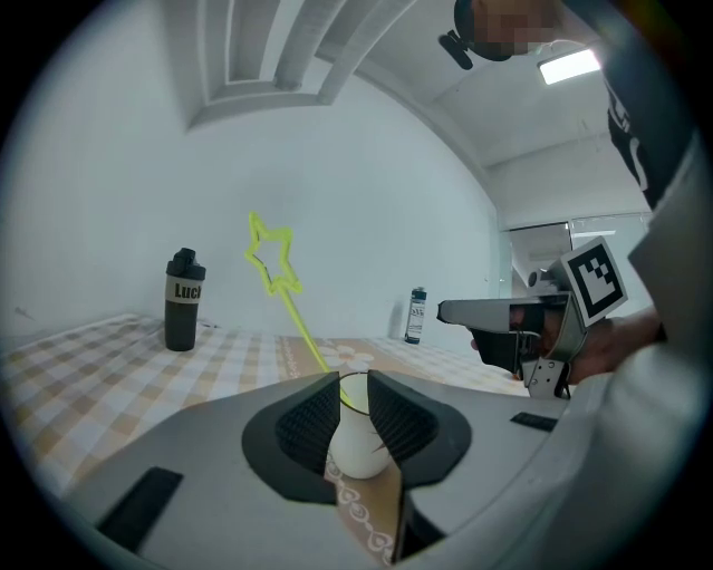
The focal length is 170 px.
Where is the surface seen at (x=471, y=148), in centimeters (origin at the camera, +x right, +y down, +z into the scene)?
(173.6, -206.5, 183.5)

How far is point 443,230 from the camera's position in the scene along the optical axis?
104.7 centimetres

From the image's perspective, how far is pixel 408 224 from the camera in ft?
2.845

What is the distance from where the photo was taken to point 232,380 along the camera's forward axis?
23.0 centimetres

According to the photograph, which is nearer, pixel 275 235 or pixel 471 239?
pixel 275 235

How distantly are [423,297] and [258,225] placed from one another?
2.394ft

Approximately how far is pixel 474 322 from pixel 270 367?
37.4 centimetres

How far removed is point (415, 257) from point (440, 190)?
2.048 ft

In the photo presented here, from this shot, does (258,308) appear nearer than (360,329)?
Yes

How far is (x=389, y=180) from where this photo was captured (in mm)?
805

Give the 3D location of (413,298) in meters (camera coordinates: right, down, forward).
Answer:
(0.261, 0.061, 0.748)

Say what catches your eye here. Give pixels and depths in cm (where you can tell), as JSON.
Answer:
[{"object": "cup", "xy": [359, 440]}, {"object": "yellow-green star stick", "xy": [270, 260], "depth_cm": 53.4}]

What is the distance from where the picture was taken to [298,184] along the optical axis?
0.572m

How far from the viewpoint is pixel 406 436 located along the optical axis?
0.199ft

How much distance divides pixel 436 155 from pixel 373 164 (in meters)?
0.763

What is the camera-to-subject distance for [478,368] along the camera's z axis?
17.63 inches

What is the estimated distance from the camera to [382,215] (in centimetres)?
77.2
